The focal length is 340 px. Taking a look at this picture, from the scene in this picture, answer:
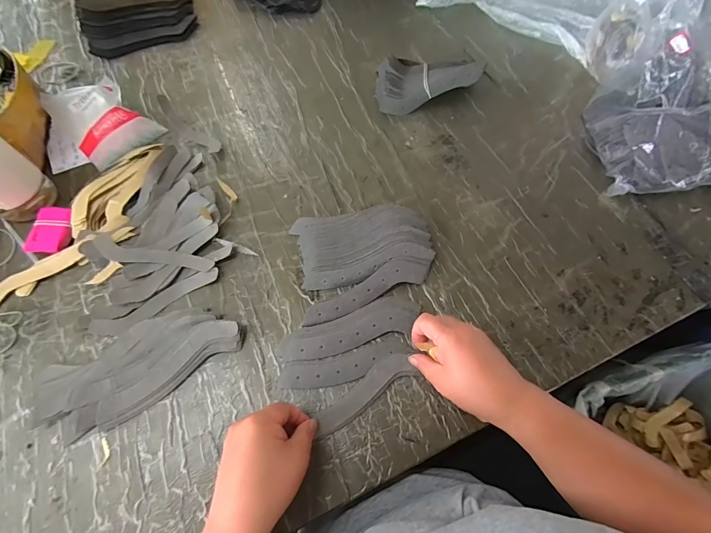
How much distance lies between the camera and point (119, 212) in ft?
1.532

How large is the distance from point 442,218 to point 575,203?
7.84 inches

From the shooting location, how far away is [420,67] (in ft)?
1.903

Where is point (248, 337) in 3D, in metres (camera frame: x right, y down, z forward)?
(-0.130, 0.086, 0.410)

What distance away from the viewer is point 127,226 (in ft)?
1.488

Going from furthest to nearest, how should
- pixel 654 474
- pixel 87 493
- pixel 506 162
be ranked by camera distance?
pixel 506 162
pixel 87 493
pixel 654 474

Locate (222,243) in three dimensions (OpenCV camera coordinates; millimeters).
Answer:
(-181, -31, 462)

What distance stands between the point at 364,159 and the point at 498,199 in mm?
211

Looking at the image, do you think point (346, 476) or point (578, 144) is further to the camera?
point (578, 144)

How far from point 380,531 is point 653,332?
390 mm

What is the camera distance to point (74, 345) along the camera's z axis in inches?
15.80

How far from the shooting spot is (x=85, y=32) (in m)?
0.631

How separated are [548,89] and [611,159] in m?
0.189

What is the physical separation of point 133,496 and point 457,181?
1.809ft

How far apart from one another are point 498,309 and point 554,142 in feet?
1.036

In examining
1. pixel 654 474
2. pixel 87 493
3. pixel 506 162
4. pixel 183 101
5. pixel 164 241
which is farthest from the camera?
pixel 183 101

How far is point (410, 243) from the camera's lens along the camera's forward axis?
17.27 inches

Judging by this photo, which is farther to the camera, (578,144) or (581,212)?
(578,144)

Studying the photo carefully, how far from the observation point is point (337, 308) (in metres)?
0.419

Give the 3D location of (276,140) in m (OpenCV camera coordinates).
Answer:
(-0.128, -0.204, 0.549)

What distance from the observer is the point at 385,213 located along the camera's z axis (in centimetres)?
46.4

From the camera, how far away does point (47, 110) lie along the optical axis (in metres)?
0.531

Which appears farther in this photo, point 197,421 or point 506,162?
point 506,162
